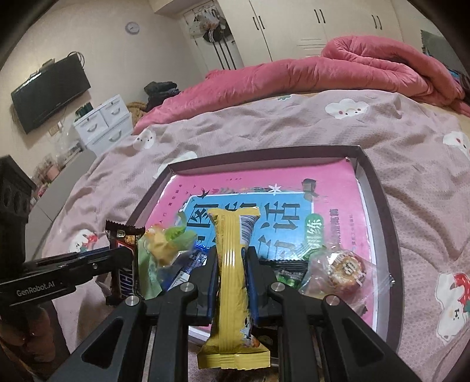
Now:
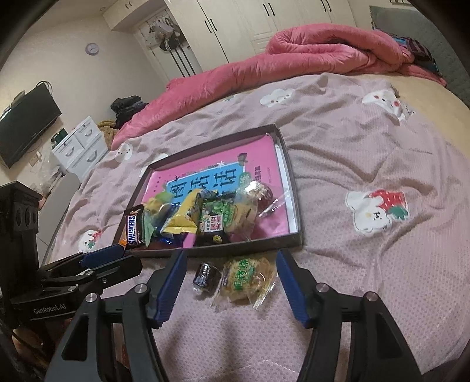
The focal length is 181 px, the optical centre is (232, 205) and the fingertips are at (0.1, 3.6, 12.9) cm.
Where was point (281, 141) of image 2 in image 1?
[371, 177]
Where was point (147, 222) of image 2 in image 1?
[150, 273]
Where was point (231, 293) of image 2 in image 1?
out of view
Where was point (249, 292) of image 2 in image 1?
out of view
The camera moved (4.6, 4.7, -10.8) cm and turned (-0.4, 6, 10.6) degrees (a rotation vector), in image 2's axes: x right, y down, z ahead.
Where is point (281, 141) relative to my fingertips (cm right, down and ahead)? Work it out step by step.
Same point in image 1: (371, 177)
Lens distortion: too large to triangulate
Estimated depth ≈ 26.7 cm
Right of the camera ≈ 7.8 cm
Down from the camera ≈ -10.2 cm
From the fingertips = (right, down, depth) - fingertips = (7.8, -10.2, 26.7) - (0.1, 3.6, 12.9) = (7.7, -13.8, 13.8) cm
Would closing now pinch that exact spot? no
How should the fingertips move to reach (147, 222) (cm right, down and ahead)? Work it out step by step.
Same point in image 1: (150, 273)
Lens distortion: significant, but it mostly cancels in the depth
Without the rotation = (150, 273) rotated by (0.4, -6, -10.6) degrees = (141, 291)
Disparity in y = 291 - 222 = 69 px
Pixels from centre = 291 - 205 = 86 px
Depth = (focal length · move down - pixels from centre · move ahead) / disparity = (181 · 4.7 - 86 · (-10.8)) / 69 = (850.7 - (-928.8)) / 69 = 1779.5 / 69 = 25.8 cm
Right of the camera ≈ -13.3 cm
Down from the camera ≈ 2.7 cm
From the fingertips = (right, down, depth) - fingertips = (-13.3, 2.7, 25.8) - (0.1, 3.6, 12.9) = (-13.4, -0.9, 12.9) cm
Would closing now pinch that exact spot? no
